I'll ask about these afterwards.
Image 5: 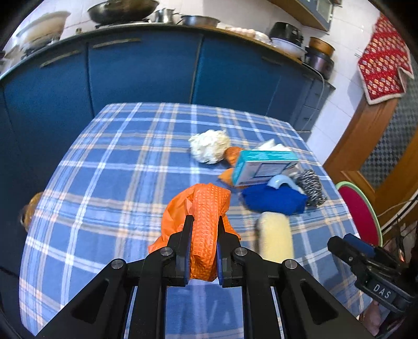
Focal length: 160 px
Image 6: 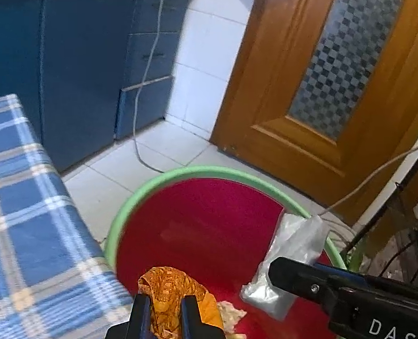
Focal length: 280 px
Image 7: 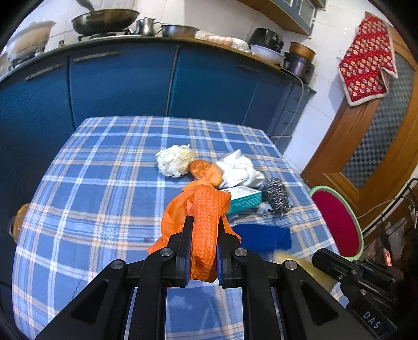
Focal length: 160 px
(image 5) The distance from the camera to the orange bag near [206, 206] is 0.109m.
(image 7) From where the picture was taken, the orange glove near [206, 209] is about 0.108m away.
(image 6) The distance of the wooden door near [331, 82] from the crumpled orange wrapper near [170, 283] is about 1.154m.
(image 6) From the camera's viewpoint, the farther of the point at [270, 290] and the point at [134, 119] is the point at [134, 119].
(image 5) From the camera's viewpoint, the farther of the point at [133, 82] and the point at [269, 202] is the point at [133, 82].
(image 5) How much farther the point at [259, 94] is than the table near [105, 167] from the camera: 0.477m.
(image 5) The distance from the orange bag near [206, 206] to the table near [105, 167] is 0.192m.
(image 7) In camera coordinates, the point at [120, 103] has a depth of 0.469m.
